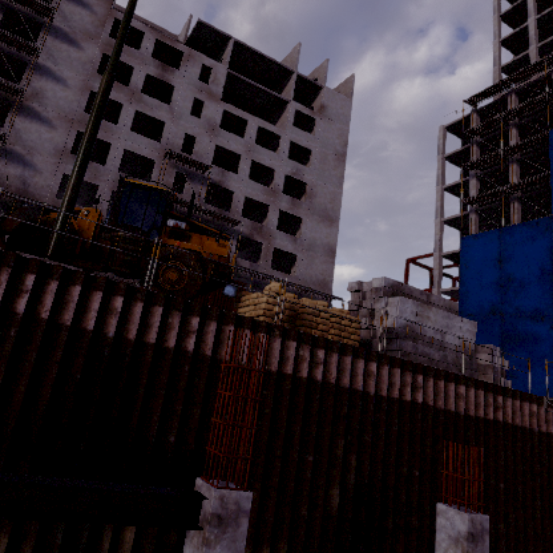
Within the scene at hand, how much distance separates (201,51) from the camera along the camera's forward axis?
44514 millimetres

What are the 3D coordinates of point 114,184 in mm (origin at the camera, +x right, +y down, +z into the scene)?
(-13545, -7764, 33465)

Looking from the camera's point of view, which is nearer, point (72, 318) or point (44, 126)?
point (72, 318)

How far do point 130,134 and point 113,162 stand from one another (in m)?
3.15

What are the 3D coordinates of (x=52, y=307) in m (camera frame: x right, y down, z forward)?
(-4.96, 0.68, 8.82)

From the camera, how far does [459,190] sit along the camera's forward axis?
165 ft

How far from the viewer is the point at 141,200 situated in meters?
15.2

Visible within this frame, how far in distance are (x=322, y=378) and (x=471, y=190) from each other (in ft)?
133

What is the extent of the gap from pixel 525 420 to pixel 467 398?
3.10 metres

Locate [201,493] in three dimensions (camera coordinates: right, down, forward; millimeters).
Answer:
(-1083, 2985, 5991)

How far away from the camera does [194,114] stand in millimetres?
42685

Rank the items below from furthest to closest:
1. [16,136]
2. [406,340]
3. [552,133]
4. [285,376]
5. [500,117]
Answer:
[500,117], [552,133], [16,136], [406,340], [285,376]

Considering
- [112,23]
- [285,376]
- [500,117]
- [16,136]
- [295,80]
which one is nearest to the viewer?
[285,376]

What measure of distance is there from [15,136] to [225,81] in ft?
72.8

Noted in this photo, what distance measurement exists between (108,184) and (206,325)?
2690 cm

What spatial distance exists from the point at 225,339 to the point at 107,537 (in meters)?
4.97

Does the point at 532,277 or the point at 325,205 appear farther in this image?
the point at 325,205

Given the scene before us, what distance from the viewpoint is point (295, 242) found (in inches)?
1692

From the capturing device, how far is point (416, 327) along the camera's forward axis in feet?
52.5

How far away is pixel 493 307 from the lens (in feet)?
130

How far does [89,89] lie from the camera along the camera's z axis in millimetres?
33300

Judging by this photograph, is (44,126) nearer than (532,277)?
Yes

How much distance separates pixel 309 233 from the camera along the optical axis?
145ft
